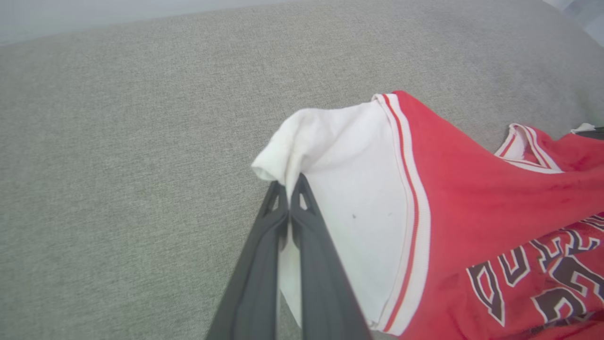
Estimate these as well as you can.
The image puts the garment at pixel column 472, row 189 at a depth of 179 mm.
In camera coordinates, the point at column 91, row 308 has a depth of 143 mm.
The distance between the lens and the point at column 200, row 149 is 195 mm.
Of the point at column 183, row 71 and the point at column 419, row 303, the more remote from the camera is the point at column 183, row 71.
The distance from the camera to the point at column 77, row 142 comes out to 189 mm.
